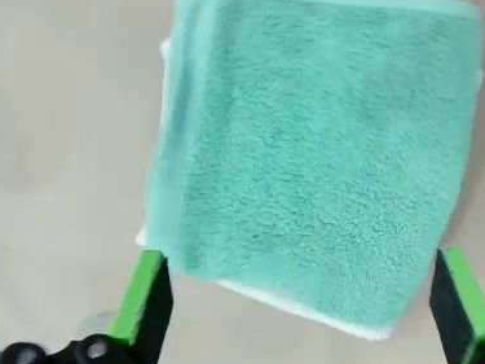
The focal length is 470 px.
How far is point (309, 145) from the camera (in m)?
0.252
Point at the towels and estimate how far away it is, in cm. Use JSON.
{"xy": [316, 196], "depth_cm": 25.7}
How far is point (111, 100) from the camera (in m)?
0.340
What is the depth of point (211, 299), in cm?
34.7
